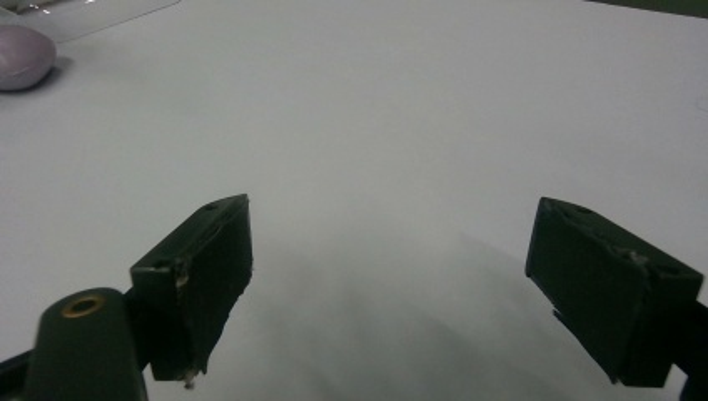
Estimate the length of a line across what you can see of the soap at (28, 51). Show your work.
Actual span ~ 3.9 cm
Opposite edges: (28, 27), (28, 89)
Span in the image = 89 - 27 = 62 px
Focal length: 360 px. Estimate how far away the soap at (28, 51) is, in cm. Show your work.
Distance = focal length * actual span / span in the image = 360 * 3.9 / 62 = 22.6 cm
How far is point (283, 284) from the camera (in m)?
0.139
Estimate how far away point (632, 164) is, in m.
0.185
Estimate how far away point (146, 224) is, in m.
0.158
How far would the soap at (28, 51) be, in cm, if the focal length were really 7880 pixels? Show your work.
Distance = focal length * actual span / span in the image = 7880 * 3.9 / 62 = 495.7 cm
